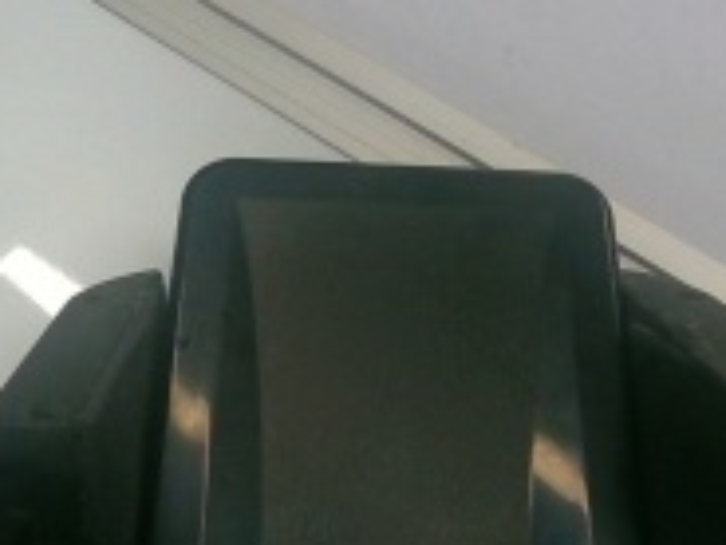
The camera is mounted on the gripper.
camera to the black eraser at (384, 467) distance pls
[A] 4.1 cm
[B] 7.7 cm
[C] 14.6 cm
[B]
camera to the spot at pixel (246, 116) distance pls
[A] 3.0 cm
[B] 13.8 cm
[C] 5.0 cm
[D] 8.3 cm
[B]
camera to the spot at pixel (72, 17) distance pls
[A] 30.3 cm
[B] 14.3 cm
[B]
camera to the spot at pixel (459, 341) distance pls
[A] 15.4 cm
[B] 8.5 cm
[B]
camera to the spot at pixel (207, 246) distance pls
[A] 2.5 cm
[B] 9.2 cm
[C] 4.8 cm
[B]
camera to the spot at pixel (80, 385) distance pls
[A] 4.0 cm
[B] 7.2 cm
[B]
